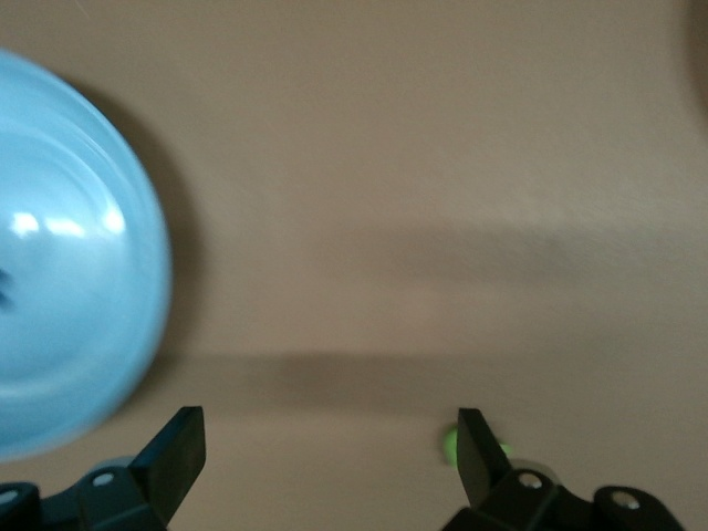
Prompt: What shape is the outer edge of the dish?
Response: Its outer edge is round.

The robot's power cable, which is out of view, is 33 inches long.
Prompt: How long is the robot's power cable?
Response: 33 inches

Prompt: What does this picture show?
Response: Two black gripper fingers reach in over a beige surface, with a shiny round dish partly in view on the left and a small green object mostly hidden behind the right finger.

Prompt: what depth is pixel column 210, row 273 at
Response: About 23.2 cm.

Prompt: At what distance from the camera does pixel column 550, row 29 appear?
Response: About 22.9 cm.

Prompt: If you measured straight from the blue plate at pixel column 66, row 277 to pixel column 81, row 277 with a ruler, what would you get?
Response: About 0.8 cm.

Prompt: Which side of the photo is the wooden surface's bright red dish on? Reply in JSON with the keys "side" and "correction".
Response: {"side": "left", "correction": "The dish is light blue, not red, and the surface is plain beige with no visible wood grain."}

